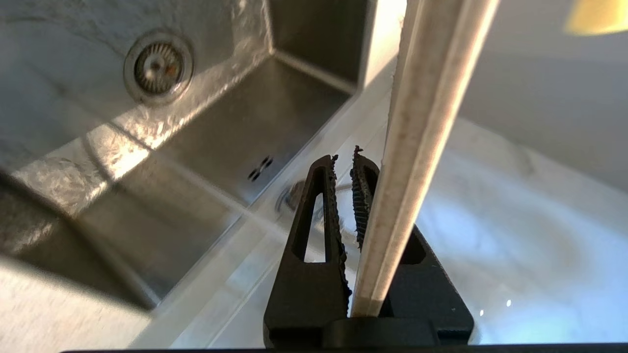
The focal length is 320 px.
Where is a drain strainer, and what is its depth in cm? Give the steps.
Pixel: (158, 63)
Opposite edges: (158, 31), (158, 104)
Span in the image = 104 - 31 = 73 px
True span ~ 10.8 cm
Distance = focal length * true span / span in the image = 320 * 10.8 / 73 = 47.3 cm
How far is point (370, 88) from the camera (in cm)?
64.6
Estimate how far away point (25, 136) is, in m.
0.363
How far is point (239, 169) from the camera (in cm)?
52.1
